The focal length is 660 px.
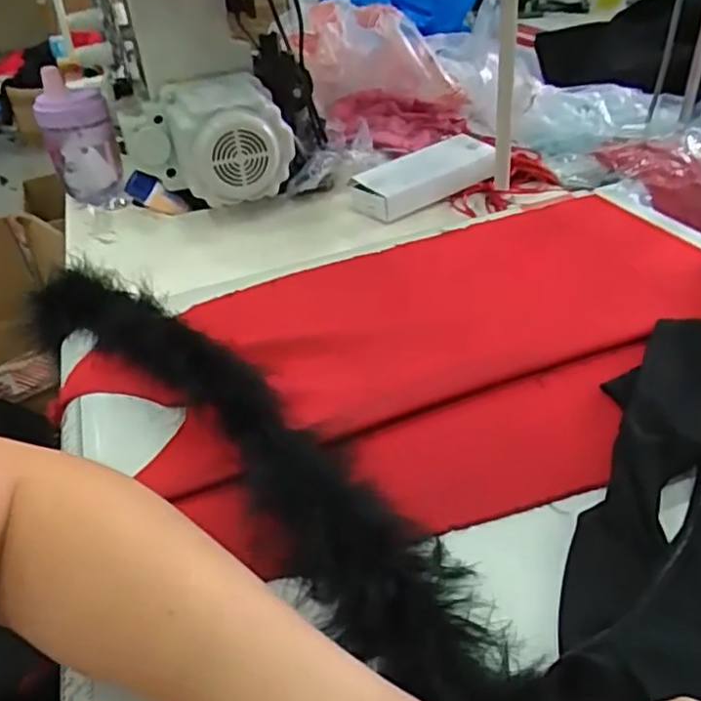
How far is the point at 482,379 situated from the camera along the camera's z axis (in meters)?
0.433

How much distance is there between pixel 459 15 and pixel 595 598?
1.291 meters

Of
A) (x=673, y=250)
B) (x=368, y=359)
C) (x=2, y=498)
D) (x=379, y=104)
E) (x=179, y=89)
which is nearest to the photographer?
(x=2, y=498)

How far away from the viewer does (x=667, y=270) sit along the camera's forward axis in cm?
56.0

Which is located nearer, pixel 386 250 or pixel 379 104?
pixel 386 250

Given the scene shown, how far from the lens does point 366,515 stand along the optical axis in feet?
1.082

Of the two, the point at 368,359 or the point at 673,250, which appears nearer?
the point at 368,359

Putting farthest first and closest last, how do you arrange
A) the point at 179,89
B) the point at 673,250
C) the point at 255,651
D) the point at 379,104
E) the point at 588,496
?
the point at 379,104 → the point at 179,89 → the point at 673,250 → the point at 588,496 → the point at 255,651

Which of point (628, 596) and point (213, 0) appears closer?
point (628, 596)

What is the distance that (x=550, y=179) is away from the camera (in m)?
0.756

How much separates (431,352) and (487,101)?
54.2cm

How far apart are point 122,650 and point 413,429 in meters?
0.213

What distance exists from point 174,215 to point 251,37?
0.228 meters

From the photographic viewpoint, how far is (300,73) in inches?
31.09

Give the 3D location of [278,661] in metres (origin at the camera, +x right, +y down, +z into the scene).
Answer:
(-0.026, 0.114, 0.241)

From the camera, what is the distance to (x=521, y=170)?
2.527ft

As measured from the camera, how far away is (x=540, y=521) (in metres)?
0.346

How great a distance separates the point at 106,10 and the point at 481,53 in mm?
488

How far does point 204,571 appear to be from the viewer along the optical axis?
27.2cm

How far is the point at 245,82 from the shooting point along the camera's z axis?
2.381 ft

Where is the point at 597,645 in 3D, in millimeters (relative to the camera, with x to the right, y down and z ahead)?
(101, 120, 267)

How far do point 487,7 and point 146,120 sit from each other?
2.852ft

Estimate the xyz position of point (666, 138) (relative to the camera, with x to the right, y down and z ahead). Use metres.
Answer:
(0.365, -0.245, 0.763)
